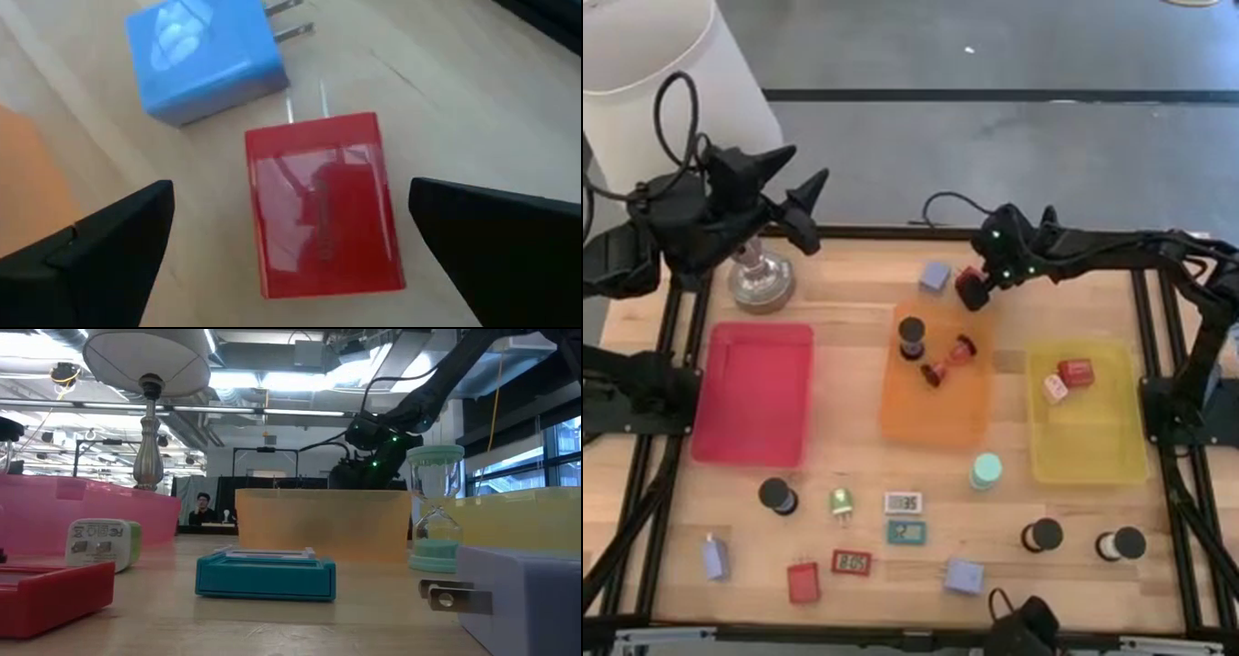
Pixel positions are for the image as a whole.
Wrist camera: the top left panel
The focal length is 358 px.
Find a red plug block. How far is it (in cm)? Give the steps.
Pixel: (325, 202)
Endpoints: (314, 120), (334, 294)
Size in pixels = √((334 − 314)² + (294 − 120)²) = 175 px
Physical size ≈ 5.5 cm
Distance from the camera = focal length × physical size ÷ size in pixels = 358 × 5.5 ÷ 175 = 11.3 cm
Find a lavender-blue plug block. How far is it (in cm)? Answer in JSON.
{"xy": [205, 43], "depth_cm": 13.4}
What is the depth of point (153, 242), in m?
0.092
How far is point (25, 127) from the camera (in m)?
0.171
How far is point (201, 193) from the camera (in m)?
0.150
